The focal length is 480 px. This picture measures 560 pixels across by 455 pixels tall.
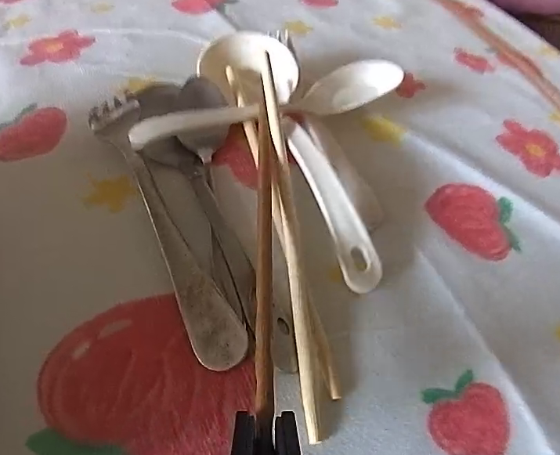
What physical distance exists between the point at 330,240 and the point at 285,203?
25 millimetres

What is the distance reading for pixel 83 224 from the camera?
198 mm

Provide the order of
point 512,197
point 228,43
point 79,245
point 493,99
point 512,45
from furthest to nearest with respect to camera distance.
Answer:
point 512,45 > point 493,99 > point 228,43 > point 512,197 > point 79,245

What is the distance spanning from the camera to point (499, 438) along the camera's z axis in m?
0.150

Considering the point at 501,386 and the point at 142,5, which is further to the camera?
the point at 142,5

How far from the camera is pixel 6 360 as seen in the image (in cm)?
15.1

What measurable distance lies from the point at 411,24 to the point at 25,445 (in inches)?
15.95

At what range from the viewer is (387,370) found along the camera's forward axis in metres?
0.165

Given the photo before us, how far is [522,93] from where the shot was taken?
329 millimetres

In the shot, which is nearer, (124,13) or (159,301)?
(159,301)

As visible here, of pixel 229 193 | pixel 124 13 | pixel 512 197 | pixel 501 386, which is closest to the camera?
pixel 501 386

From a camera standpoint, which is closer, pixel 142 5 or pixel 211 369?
pixel 211 369

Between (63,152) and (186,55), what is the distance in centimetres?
11.6

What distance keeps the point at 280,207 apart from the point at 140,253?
6.0cm

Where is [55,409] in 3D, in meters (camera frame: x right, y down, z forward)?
(-0.077, 0.060, 0.142)

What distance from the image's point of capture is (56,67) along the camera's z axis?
28.9 cm

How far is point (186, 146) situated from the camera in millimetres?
228

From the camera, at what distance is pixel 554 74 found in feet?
1.220

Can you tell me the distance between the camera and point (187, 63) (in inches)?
11.66

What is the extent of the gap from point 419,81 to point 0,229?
26.9 centimetres

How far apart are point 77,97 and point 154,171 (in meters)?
0.091

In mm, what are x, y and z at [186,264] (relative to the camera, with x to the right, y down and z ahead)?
(-37, 14, 187)

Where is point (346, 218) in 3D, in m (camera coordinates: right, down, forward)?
(0.026, -0.004, 0.189)
